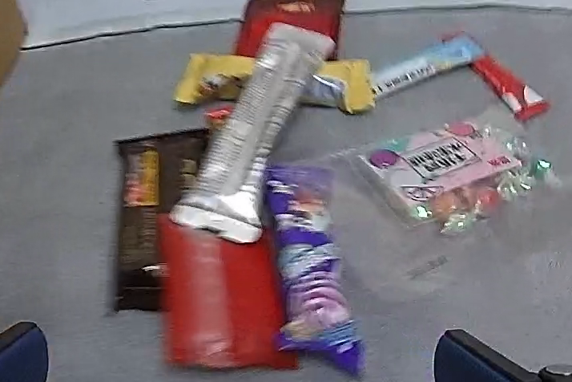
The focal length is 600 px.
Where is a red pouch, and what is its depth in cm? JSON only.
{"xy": [222, 298], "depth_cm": 25.7}
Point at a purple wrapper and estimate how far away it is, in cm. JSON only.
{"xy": [320, 323], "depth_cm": 23.8}
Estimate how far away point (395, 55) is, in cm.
40.5
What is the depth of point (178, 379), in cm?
24.5
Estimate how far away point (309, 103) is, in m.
0.374
